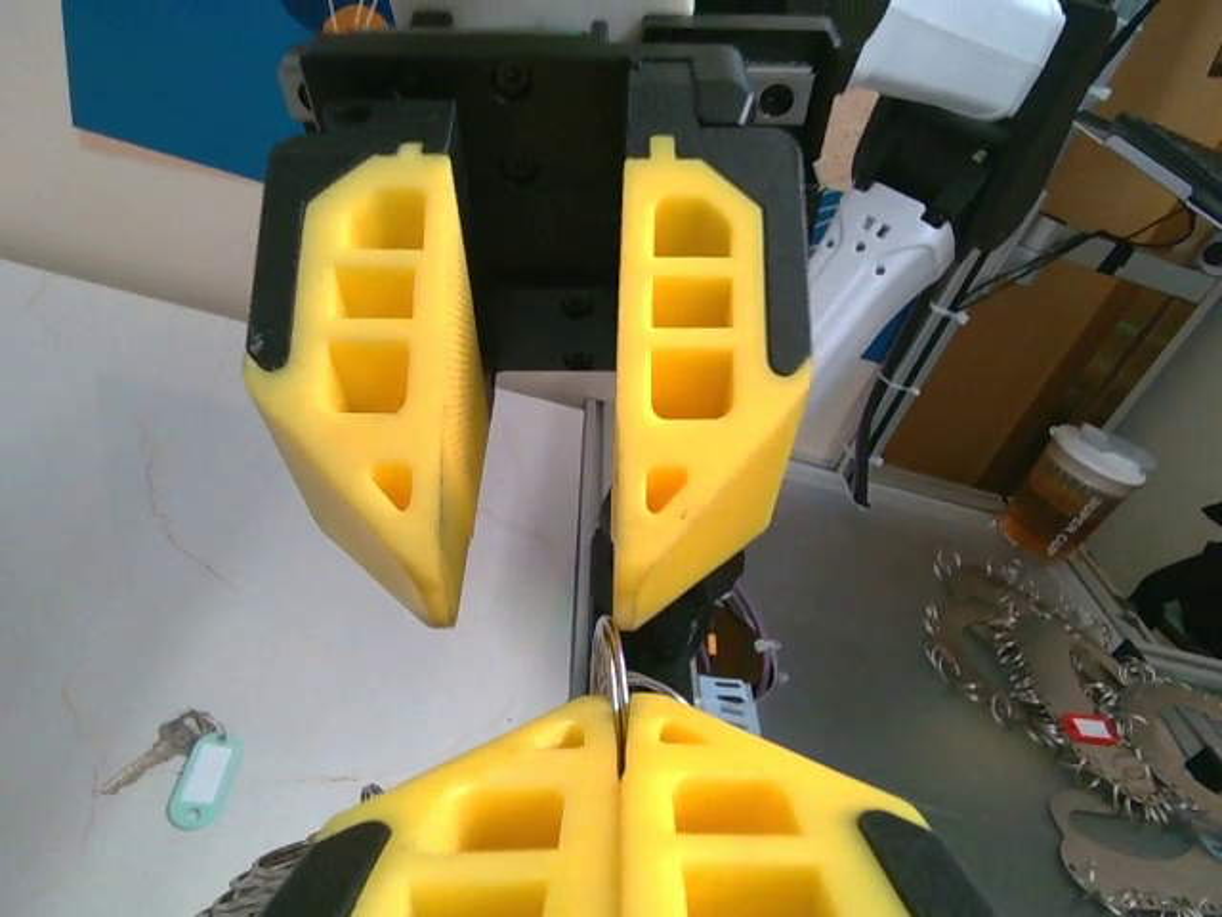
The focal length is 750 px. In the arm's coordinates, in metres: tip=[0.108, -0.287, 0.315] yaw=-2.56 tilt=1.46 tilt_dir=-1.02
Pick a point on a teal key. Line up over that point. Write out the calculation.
Teal key: pixel (197, 780)
Spot straight below the gripper: below the picture
Offset right in the picture ≈ -0.133 m
Offset up in the picture ≈ 0.162 m
Picture right, in the arm's axes = (cos(yaw), sin(yaw)) = (cos(-2.56), sin(-2.56)) = (-0.836, -0.549)
Picture up, in the arm's axes = (-sin(yaw), cos(yaw)) = (0.549, -0.836)
Move = offset right × picture right + offset up × picture up = -0.133 × (-0.836, -0.549) + 0.162 × (0.549, -0.836) = (0.200, -0.062) m
New position = tip + move = (0.108, -0.287) + (0.200, -0.062) = (0.308, -0.349) m
Length of the move = √(0.200² + (-0.062)²) = 0.209 m
Already lined up (within 0.02 m)? 0.209 ≥ 0.02, so no
